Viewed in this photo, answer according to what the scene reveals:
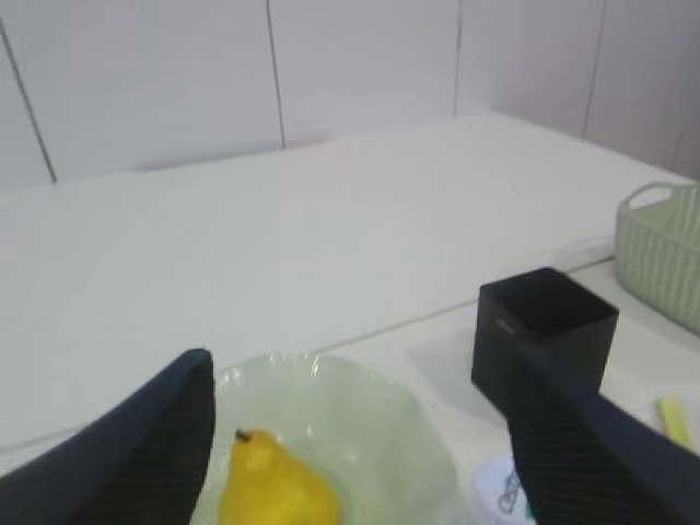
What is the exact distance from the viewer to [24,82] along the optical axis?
32.09 inches

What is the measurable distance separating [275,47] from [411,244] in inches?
18.74

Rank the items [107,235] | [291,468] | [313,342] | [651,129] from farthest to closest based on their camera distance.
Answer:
1. [651,129]
2. [107,235]
3. [313,342]
4. [291,468]

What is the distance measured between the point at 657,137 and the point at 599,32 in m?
0.415

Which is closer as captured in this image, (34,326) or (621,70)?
(34,326)

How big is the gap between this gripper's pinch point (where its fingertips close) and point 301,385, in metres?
0.319

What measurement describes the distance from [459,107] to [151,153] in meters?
0.637

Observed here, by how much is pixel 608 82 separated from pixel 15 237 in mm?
1279

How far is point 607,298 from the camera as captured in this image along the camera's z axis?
1.896ft

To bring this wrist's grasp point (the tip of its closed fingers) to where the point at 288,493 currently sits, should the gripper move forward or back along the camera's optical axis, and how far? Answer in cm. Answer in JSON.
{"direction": "forward", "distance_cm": 18.6}

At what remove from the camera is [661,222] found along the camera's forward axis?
0.609 meters

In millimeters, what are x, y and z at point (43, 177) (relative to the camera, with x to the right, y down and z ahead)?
(-502, -110, 888)

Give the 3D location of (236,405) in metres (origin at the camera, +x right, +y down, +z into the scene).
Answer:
(-0.087, 0.123, 0.414)

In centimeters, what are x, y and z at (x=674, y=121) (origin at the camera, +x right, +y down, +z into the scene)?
(88.4, -33.5, 148.1)

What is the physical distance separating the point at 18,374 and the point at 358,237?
1.313ft

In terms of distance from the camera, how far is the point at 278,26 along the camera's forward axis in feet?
3.053

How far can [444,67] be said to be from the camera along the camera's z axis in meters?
1.101

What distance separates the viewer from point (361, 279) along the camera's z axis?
2.037 feet

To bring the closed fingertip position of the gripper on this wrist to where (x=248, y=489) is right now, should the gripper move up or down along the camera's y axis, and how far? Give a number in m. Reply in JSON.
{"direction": "down", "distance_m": 0.106}

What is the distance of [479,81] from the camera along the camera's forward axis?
115.2cm

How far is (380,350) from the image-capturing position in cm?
51.4

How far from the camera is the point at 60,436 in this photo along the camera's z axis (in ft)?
1.429

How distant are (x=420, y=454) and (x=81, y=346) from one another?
357mm

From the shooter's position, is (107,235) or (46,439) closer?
(46,439)

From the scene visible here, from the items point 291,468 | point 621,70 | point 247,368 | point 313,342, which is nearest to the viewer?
point 291,468

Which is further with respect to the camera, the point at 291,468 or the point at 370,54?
the point at 370,54

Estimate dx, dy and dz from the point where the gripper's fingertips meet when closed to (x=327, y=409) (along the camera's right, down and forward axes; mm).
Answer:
(-20, 96, 298)
